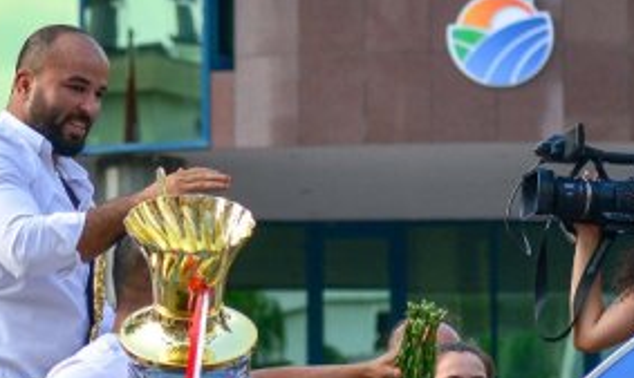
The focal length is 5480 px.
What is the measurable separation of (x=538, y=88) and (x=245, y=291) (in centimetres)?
479

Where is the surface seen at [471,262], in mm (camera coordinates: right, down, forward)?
(1214, 581, 43075)

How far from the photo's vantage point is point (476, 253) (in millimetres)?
43105

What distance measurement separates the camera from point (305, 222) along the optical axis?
4367 cm

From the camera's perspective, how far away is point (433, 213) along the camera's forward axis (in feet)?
142

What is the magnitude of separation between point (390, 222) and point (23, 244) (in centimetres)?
3107

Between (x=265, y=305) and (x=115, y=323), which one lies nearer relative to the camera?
(x=115, y=323)

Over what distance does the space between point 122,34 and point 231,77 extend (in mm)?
938

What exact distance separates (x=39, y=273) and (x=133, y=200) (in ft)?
2.92

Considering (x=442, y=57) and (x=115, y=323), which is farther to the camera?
(x=442, y=57)

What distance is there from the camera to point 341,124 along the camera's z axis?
3875 cm

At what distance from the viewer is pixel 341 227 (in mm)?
43732

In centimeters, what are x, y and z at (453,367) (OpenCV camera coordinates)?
(37, 49, 1497)

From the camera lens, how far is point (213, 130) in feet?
129

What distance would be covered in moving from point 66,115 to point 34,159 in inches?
5.2

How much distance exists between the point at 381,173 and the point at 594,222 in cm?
2817

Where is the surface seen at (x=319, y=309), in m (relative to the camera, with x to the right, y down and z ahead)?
(0.02, 0.94, 42.54)

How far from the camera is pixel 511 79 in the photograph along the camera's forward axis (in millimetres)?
38545

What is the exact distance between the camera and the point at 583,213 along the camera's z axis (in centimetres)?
1269

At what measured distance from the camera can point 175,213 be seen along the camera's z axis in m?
10.7

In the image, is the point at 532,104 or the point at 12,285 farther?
the point at 532,104
